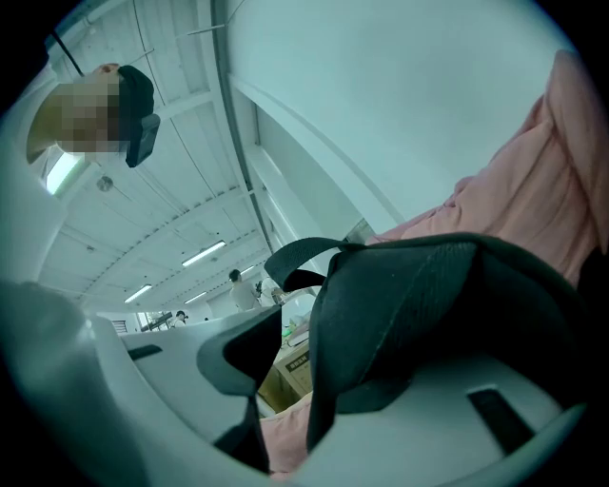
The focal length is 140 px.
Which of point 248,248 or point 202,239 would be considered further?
point 248,248

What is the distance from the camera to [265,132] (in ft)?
4.496

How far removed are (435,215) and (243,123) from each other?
80.18 inches

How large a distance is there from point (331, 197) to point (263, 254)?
184.71 inches

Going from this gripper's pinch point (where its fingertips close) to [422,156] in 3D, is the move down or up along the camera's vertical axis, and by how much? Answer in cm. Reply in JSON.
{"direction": "up", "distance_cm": 23.0}

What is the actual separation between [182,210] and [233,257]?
2.760 metres

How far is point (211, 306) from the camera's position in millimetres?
5145

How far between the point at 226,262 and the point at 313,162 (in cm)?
496.5

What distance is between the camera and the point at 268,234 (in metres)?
4.608

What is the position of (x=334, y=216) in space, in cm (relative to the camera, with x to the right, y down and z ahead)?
(22.1, -16.3, 107.1)

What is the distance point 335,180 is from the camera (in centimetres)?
50.3

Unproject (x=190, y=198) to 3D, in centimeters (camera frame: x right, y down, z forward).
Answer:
(-213.2, -73.5, 220.0)

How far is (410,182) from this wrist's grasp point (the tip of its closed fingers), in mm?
372

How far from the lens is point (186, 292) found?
4.554m

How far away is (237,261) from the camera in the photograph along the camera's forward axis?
5.068m

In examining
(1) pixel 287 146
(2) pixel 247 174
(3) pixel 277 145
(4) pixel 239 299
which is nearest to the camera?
(1) pixel 287 146

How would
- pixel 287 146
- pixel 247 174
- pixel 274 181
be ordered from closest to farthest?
pixel 287 146
pixel 274 181
pixel 247 174

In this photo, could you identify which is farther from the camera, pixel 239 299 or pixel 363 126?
pixel 239 299

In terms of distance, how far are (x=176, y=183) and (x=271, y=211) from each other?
171.2 cm

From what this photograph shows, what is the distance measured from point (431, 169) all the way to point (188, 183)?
290.4 centimetres

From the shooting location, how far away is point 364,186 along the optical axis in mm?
406

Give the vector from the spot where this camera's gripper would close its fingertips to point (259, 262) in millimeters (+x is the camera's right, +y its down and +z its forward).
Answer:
(-1718, 857, 5071)

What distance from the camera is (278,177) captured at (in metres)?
1.534

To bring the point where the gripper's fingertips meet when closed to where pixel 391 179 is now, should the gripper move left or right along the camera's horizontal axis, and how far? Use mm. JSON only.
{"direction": "right", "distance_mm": 237}

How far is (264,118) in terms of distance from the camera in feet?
4.016

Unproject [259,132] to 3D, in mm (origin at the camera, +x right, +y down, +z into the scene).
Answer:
(-587, -1339, 1539)

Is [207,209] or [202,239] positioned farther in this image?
[202,239]
